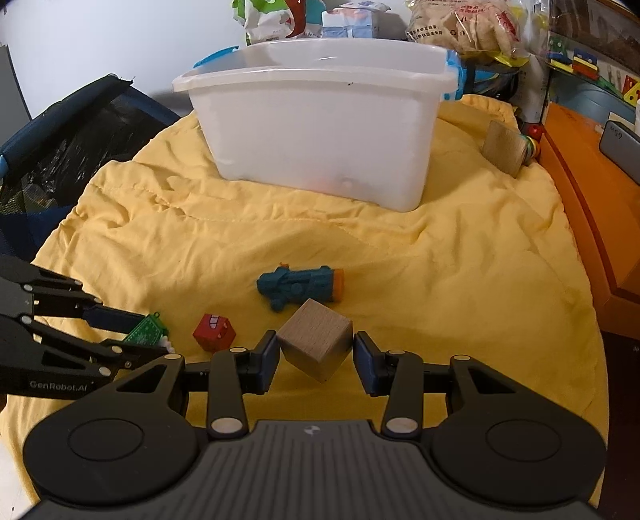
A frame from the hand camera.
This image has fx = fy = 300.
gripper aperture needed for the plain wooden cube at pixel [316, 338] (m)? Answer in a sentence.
The physical width of the plain wooden cube at pixel [316, 338] comes out to 0.034 m.
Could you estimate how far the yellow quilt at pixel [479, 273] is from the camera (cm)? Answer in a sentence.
The distance between the lens and the yellow quilt at pixel [479, 273] is 21.0 cm.
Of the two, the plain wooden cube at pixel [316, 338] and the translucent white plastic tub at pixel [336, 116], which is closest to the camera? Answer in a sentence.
Comparing the plain wooden cube at pixel [316, 338] with the translucent white plastic tub at pixel [336, 116], the nearer to the camera is the plain wooden cube.
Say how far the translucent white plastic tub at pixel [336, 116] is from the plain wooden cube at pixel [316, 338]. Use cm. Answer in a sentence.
In the real scene, the translucent white plastic tub at pixel [336, 116] and the plain wooden cube at pixel [316, 338] are separated by 18.0 cm, point to point.
